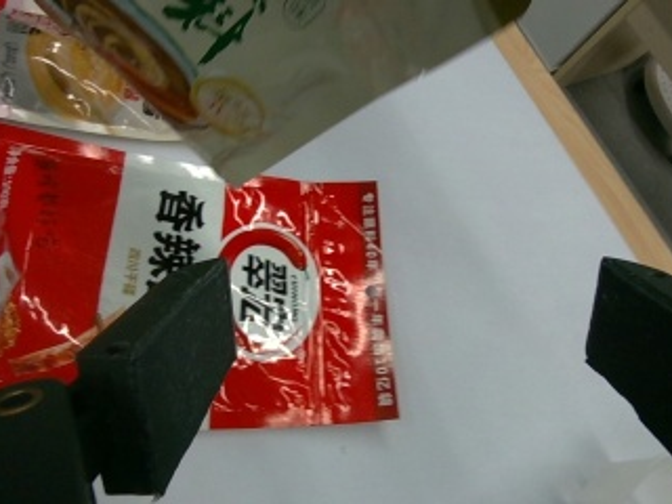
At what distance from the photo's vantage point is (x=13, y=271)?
0.731 feet

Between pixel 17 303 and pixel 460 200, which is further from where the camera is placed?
pixel 460 200

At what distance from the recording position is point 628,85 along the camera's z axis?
1.659 m

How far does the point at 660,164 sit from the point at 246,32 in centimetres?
183.3

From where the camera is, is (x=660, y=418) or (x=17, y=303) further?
(x=17, y=303)

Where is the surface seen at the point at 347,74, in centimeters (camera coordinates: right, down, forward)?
(0.4, -6.1, 15.7)

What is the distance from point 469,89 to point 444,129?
64 millimetres

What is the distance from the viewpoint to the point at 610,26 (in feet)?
4.041

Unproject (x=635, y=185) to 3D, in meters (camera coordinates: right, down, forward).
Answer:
(1.000, -0.222, 1.439)

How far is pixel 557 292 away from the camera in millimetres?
353

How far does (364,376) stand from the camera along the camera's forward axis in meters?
0.263

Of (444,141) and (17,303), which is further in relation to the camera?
(444,141)

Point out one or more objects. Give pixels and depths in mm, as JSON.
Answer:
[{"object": "green packet", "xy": [267, 64], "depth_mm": 163}, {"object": "red packet", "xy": [263, 376], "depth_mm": 254}]

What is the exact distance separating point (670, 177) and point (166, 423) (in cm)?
191.9

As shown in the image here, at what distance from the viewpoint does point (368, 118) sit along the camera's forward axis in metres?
0.358

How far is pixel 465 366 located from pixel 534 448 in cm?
7.1

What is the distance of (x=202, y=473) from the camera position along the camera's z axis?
23.1cm

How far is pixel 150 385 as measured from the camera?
0.069 meters
